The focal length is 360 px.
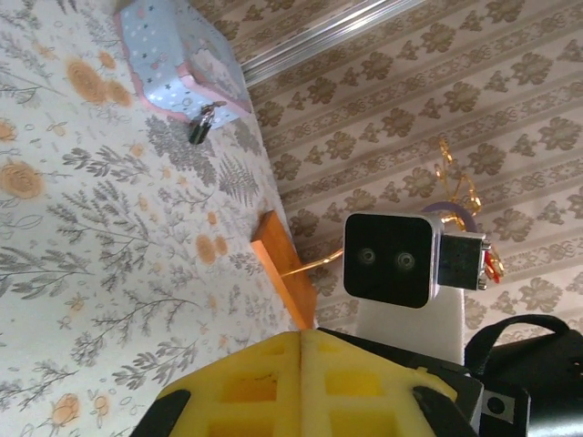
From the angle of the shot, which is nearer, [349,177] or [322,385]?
[322,385]

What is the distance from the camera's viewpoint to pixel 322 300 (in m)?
0.799

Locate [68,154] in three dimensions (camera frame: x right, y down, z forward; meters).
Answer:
(-0.192, -0.055, 0.299)

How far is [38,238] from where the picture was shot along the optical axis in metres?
0.251

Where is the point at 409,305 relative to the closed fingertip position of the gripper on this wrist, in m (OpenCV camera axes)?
(0.048, 0.003, 0.059)

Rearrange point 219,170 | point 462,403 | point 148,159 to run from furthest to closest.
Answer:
1. point 219,170
2. point 148,159
3. point 462,403

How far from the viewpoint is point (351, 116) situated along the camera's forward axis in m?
0.807

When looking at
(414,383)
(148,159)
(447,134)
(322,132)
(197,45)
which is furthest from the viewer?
(322,132)

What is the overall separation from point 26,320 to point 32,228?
0.209 ft

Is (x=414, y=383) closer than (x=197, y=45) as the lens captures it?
Yes

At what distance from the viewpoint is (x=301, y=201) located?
833 millimetres

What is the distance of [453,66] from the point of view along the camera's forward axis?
2.440 ft

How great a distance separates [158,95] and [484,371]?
41.5 centimetres

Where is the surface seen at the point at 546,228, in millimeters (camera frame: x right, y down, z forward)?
(483, 17, 674)

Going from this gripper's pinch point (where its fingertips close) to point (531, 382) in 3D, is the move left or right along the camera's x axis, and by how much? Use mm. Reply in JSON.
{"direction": "right", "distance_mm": 123}

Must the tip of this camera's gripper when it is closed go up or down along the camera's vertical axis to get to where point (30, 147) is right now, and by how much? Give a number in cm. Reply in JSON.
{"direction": "up", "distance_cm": 8.9}

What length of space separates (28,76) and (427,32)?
2.472 ft

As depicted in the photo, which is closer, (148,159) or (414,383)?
(414,383)

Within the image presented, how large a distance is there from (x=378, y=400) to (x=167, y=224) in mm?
366

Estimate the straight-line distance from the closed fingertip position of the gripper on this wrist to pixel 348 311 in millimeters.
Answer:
715

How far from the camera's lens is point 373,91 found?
794 mm

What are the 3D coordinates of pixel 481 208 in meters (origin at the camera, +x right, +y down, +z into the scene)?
(0.376, -0.020, 0.711)

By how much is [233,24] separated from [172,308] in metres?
0.618

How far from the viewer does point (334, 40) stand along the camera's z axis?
2.692 feet

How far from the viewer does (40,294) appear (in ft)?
0.786

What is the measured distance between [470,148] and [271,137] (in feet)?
1.465

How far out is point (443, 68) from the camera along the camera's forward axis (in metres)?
0.750
